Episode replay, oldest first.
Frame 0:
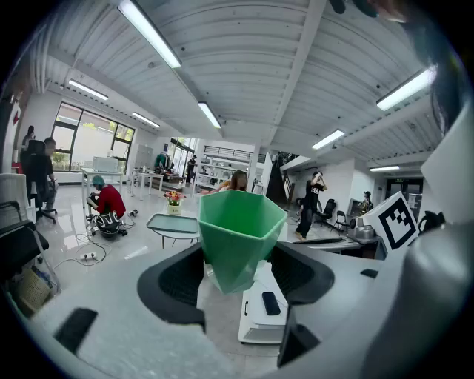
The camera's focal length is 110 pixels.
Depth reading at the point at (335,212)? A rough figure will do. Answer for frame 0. It's about 3.5 m away.
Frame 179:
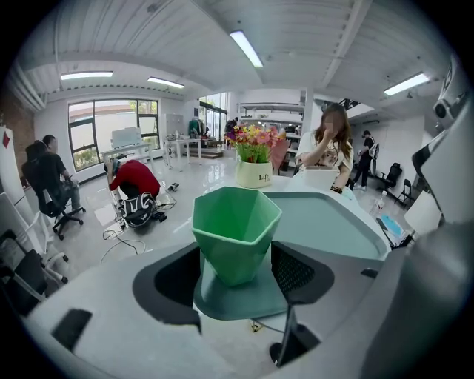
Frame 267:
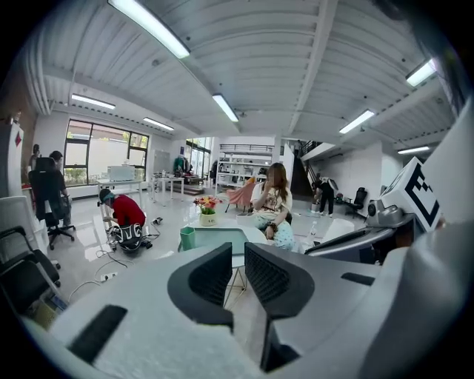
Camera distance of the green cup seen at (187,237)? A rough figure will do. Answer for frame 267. Close to 0.4 m.
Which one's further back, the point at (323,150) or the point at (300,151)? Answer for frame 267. The point at (300,151), I'd say.
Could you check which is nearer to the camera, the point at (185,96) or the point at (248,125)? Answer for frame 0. The point at (185,96), it seems.
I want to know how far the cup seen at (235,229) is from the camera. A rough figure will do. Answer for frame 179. The camera is 0.1 m from the cup seen at (235,229).
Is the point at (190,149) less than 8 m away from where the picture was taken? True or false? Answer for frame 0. true
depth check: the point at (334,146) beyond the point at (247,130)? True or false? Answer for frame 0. false
